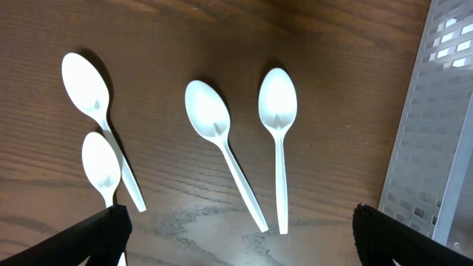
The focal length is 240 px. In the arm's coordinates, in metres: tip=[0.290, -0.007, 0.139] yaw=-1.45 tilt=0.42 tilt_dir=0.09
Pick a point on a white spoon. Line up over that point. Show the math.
White spoon: at (99, 157)
Spot straight below the gripper: (235, 161)
Error right in the image ≈ -0.134 m
Error up in the image ≈ 0.002 m
Image right, in the arm's axes = (cos(yaw), sin(yaw)) = (cos(-1.45), sin(-1.45)) = (0.121, -0.993)
Image up, in the arm's axes = (-sin(yaw), cos(yaw)) = (0.993, 0.121)
Move = error right × image right + error up × image up = -0.134 × (0.121, -0.993) + 0.002 × (0.993, 0.121) = (-0.014, 0.133) m
New position = tip + move = (0.290, -0.007) + (-0.014, 0.133) = (0.276, 0.126) m
Distance to move = √((-0.014)² + 0.133²) = 0.134 m
Lined up before moving (within 0.02 m)? 0.134 ≥ 0.02, so no
